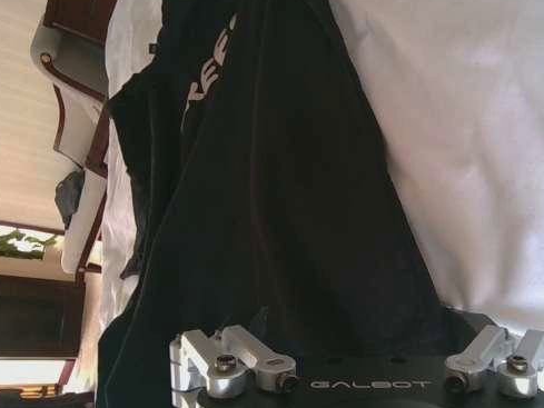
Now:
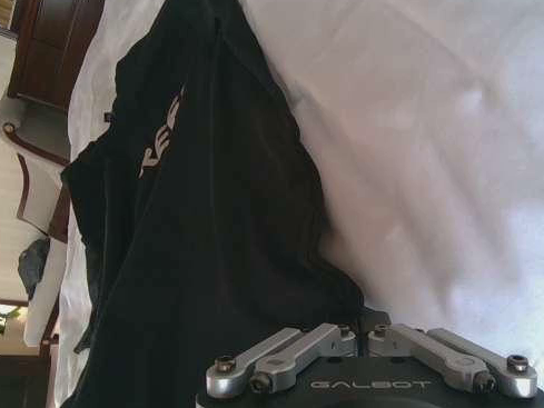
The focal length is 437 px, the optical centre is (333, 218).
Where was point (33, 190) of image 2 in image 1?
[69, 122]
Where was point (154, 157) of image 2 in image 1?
[200, 91]
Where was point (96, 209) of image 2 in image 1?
[141, 141]
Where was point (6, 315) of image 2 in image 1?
[44, 242]
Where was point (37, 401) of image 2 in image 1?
[73, 323]
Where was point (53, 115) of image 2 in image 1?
[89, 46]
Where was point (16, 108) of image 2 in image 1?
[52, 38]
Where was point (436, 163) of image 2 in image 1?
[521, 106]
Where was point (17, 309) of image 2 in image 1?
[54, 237]
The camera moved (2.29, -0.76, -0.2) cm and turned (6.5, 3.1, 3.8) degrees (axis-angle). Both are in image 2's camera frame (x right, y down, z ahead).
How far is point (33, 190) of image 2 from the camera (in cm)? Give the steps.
Same point in image 1: (69, 122)
Lens distortion: small
Corrected for the turn = (69, 122) rotated by (-6.5, -3.1, -3.8) degrees = (36, 189)
Disparity in x = 36 − 33 = 3 px, too small to triangulate
Depth ≈ 336.1 cm
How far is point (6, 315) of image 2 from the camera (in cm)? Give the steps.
Same point in image 1: (44, 242)
Lens distortion: small
Corrected for the turn = (44, 242) rotated by (-6.5, -3.1, -3.8) degrees = (8, 315)
Disparity in x = 8 − 6 = 2 px, too small to triangulate
Depth ≈ 419.1 cm
